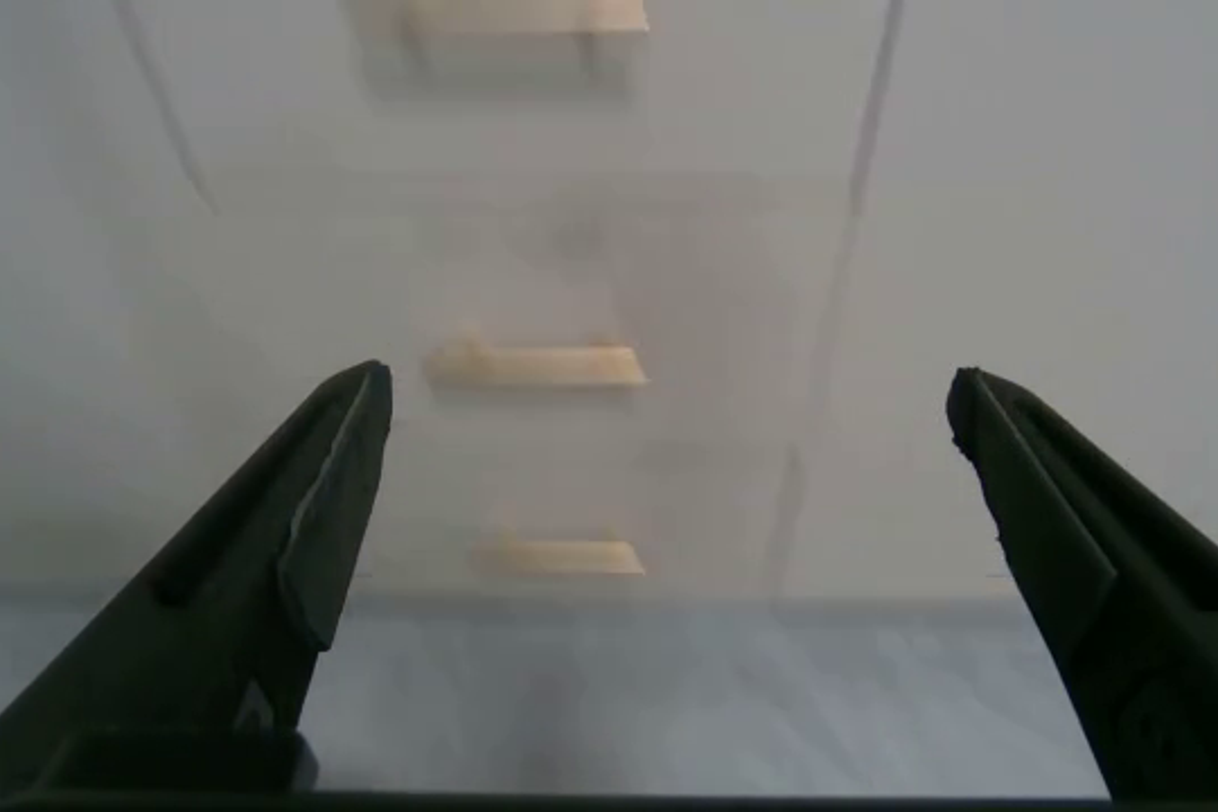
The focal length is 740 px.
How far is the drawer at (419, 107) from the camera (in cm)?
42.5
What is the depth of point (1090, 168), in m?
0.446
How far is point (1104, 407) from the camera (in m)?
0.593
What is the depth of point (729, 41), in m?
0.397
